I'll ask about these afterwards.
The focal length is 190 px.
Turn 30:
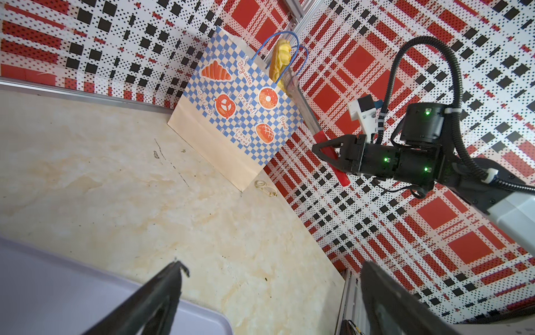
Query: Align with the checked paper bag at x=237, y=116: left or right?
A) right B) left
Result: B
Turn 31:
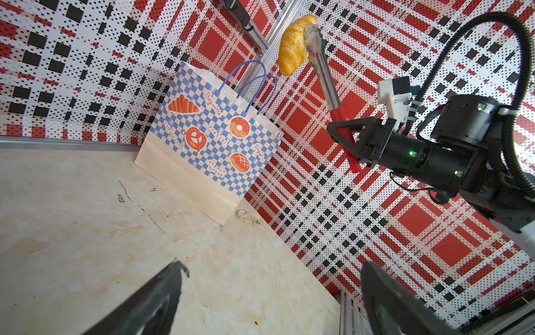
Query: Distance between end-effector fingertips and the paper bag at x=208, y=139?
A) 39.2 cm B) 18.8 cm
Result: A
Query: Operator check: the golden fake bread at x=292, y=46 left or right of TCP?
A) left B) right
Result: B
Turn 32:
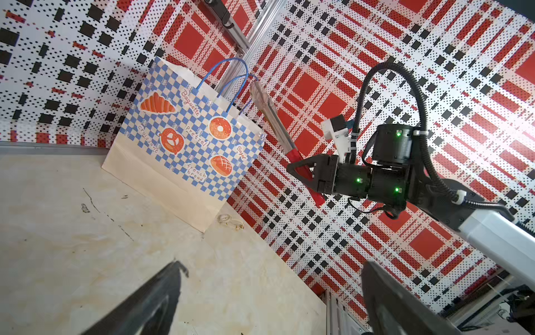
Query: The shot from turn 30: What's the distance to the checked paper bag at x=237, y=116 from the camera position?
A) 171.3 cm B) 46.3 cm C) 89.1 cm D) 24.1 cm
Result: B
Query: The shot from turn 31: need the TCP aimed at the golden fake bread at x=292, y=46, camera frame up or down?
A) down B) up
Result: B
